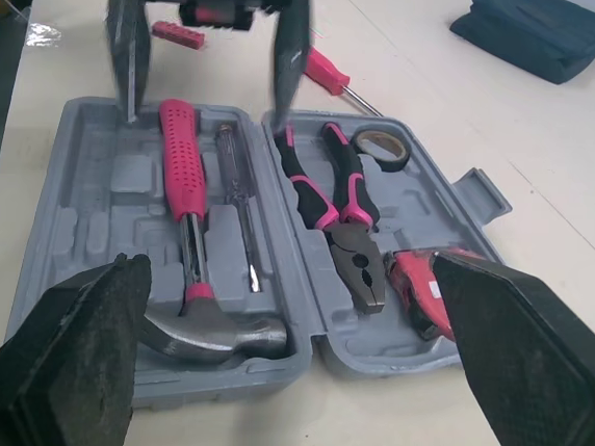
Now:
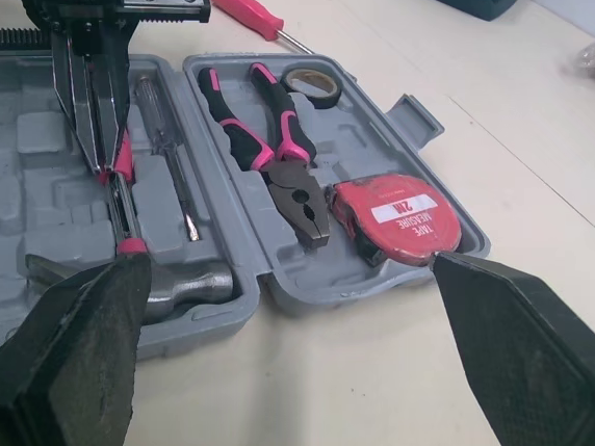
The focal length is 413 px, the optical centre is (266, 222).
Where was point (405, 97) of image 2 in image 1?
[473, 170]
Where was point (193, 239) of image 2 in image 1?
[255, 290]
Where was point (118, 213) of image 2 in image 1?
[190, 256]
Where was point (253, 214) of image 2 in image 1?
[313, 273]
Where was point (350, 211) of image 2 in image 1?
[407, 281]
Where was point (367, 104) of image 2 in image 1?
[434, 172]
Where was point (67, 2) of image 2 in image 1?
moved
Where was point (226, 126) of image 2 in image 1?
[295, 182]
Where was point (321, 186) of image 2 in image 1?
[381, 252]
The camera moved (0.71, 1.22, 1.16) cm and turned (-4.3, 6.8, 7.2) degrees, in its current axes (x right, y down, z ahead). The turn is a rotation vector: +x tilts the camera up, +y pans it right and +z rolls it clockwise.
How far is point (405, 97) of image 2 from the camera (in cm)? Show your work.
Same point in image 1: (473, 170)
Lens distortion: small
With the camera's turn undone = (473, 170) rotated by (4.3, -6.8, -7.2) degrees = (408, 120)
Parallax in y = 120 - 97 = 23 px
Pixels from centre = 120 - 222 = -102 px
Depth = (focal length * move down - pixels from centre * move ahead) / parallax = (413 * 1.22 - (-102) * 1.16) / 23 = (503.86 - (-118.32)) / 23 = 622.18 / 23 = 27.1 cm
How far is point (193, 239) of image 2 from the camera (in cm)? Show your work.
Same point in image 1: (255, 290)
Lens distortion: small
With the camera's turn undone = (255, 290) rotated by (4.3, -6.8, -7.2) degrees = (213, 263)
Parallax in y = 263 - 239 = 24 px
Pixels from centre = 263 - 222 = 41 px
Depth = (focal length * move down - pixels from centre * move ahead) / parallax = (413 * 1.22 - 41 * 1.16) / 24 = (503.86 - 47.56) / 24 = 456.3 / 24 = 19.0 cm
